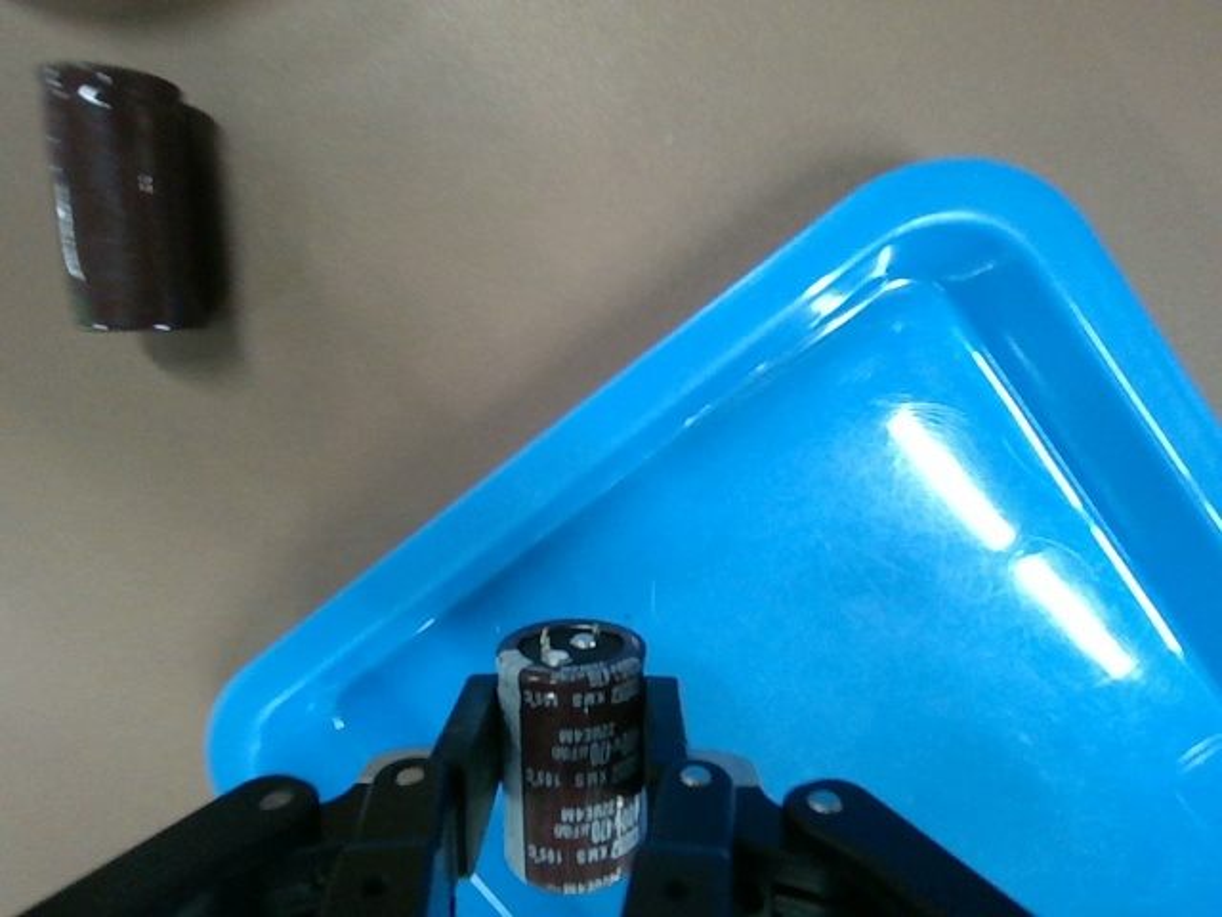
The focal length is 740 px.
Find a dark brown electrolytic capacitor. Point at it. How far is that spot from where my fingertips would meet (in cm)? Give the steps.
Where the fingertips would meet: pixel (570, 746), depth ≈ 16.4 cm
Dark brown electrolytic capacitor: pixel (125, 163), depth ≈ 17.8 cm
Ahead = object depth - fingertip depth = 17.8 - 16.4 = 1.4 cm
Right of the fingertips ≈ -10.9 cm
Down from the fingertips ≈ -13.6 cm
Distance = sqrt(ahead^2 + right^2 + down^2) = sqrt(1.4^2 + (-10.9)^2 + (-13.6)^2) = 17.5 cm
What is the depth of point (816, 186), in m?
0.19
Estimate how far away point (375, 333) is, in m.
0.20
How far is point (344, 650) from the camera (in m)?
0.19
